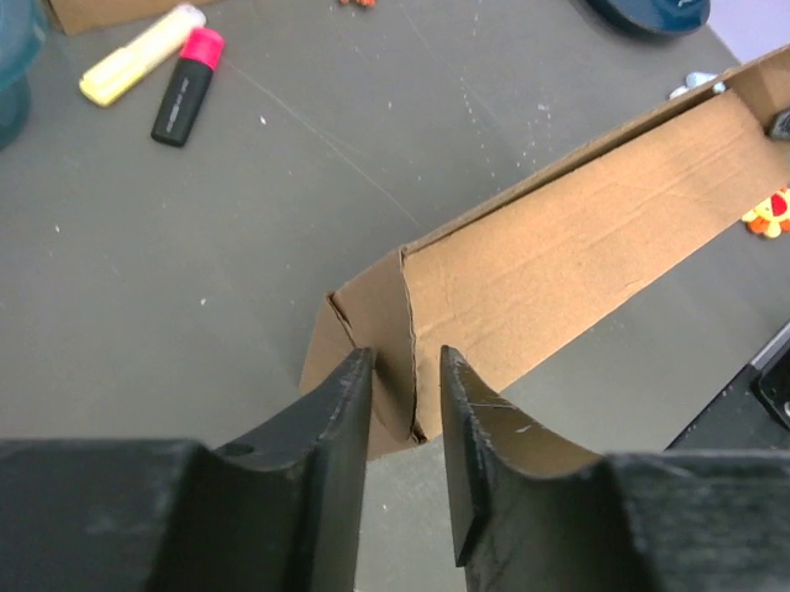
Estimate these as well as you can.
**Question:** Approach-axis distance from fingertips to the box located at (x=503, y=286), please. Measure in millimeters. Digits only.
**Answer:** 37

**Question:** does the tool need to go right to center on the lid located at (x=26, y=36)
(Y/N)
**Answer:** N

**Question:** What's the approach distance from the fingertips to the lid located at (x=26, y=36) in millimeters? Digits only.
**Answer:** 208

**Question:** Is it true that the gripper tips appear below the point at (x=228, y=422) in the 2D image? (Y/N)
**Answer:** N

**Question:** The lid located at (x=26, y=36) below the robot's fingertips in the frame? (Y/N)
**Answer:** N

